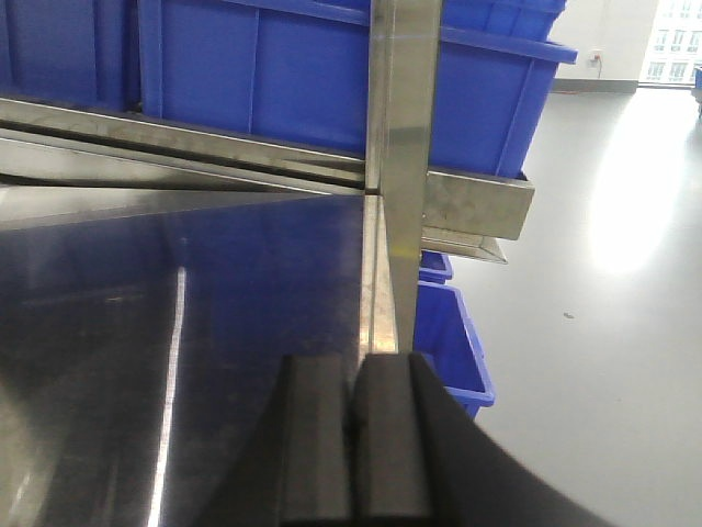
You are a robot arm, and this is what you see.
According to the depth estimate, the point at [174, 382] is 0.30 m from the camera.
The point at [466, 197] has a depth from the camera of 0.64 m.
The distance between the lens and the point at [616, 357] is 1.76 m.
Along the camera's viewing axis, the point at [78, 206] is 0.54 m out.
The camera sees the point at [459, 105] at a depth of 0.61 m.
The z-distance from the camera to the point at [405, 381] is 0.10 m.
